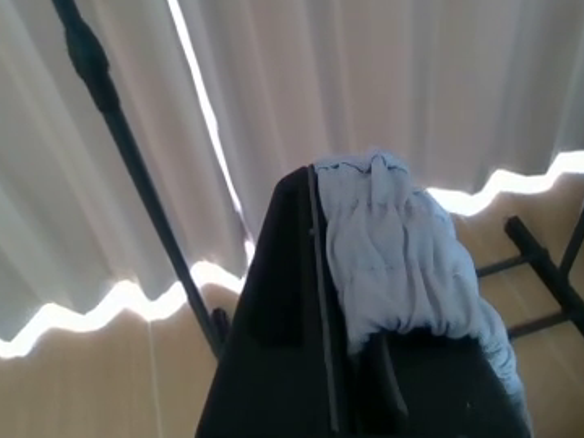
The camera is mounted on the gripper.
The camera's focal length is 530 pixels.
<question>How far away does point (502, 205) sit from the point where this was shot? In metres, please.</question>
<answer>Estimated at 1.303 m.</answer>
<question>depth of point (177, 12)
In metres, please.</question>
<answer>I'd say 0.778 m.</answer>
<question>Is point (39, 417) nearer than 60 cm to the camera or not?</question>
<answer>No</answer>
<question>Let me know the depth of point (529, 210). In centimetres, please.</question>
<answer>128.7 cm or so.</answer>
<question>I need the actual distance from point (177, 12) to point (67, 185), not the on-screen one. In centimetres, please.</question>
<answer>40.4 cm</answer>
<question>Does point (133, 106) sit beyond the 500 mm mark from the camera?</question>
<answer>Yes</answer>
